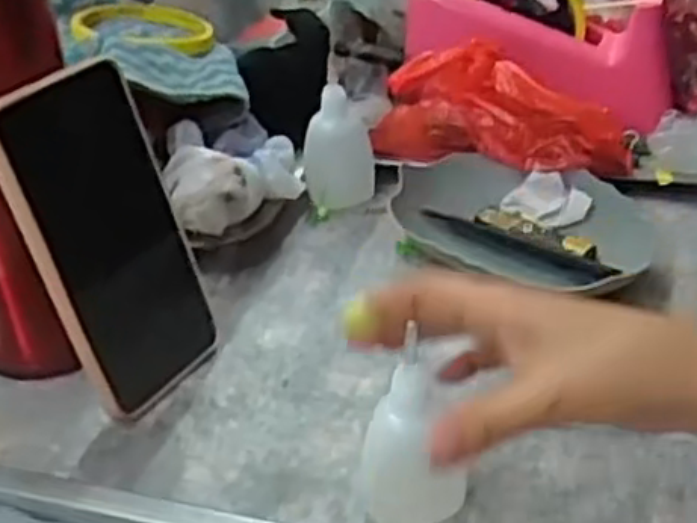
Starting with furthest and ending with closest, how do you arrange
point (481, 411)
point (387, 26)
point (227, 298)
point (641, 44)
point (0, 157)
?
point (387, 26) → point (641, 44) → point (227, 298) → point (0, 157) → point (481, 411)

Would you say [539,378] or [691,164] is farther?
[691,164]

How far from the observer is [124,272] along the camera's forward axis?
0.64m

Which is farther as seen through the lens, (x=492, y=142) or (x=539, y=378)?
(x=492, y=142)

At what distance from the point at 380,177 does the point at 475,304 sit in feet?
0.92

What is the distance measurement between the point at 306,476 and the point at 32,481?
11.5 centimetres

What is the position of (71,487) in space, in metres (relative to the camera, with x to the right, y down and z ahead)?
(-0.114, 0.094, 0.421)

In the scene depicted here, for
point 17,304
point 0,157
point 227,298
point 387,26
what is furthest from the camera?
point 387,26

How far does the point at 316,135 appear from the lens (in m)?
0.61

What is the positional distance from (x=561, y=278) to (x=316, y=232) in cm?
16.2

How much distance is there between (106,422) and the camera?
0.48 meters

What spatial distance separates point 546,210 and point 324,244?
0.14 metres

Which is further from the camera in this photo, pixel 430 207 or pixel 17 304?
pixel 430 207

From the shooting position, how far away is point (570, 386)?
13.79 inches

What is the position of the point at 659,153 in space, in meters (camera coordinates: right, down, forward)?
(0.201, -0.070, 0.608)

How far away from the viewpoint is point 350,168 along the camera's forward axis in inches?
24.61

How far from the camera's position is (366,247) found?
1.954 ft

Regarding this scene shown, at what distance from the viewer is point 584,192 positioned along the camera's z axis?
587 millimetres

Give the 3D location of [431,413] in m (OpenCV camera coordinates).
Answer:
(0.034, 0.061, 0.389)

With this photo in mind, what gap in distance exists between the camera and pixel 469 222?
59.8 centimetres

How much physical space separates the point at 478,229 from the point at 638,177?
122 millimetres

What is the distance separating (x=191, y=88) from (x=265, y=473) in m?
0.26

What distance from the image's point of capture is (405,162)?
2.099ft
